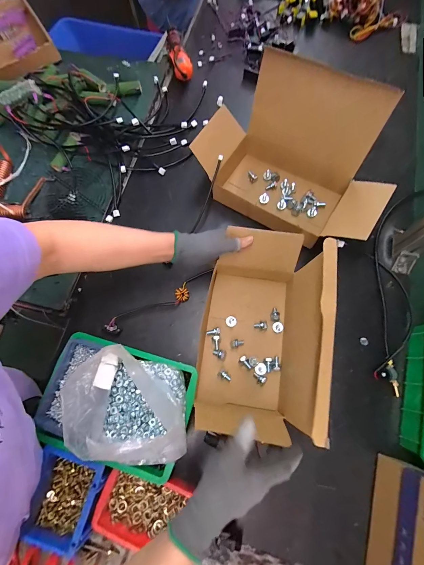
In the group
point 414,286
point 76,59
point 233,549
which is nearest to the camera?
point 233,549

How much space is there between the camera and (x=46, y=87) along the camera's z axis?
27.00 inches

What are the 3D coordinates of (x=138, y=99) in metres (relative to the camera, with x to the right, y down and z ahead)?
(-0.210, -0.521, 0.742)

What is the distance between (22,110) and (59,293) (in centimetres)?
51.8

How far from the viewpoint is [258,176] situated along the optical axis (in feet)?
2.104

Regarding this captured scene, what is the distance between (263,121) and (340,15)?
2.008 feet

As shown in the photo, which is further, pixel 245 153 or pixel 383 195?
pixel 245 153

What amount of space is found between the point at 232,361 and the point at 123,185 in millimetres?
503

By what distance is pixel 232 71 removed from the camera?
773 millimetres

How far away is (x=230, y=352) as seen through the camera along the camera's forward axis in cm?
52.2

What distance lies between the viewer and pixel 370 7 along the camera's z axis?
808mm

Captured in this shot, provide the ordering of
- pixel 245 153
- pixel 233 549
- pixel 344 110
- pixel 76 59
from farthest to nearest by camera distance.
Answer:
1. pixel 76 59
2. pixel 245 153
3. pixel 344 110
4. pixel 233 549

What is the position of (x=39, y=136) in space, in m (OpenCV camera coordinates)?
(-0.445, -0.377, 0.674)

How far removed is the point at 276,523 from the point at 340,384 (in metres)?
0.261

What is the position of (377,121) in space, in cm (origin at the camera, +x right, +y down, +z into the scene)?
(29.5, -28.6, 46.3)

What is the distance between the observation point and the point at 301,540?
0.428 meters

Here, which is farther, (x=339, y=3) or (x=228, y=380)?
(x=339, y=3)

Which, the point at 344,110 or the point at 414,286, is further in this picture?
the point at 414,286

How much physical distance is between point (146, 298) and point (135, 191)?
11.12 inches

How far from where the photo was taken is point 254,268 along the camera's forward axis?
1.671 feet

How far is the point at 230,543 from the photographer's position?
0.419 metres

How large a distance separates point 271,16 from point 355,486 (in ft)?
4.306

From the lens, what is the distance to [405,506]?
0.372 m
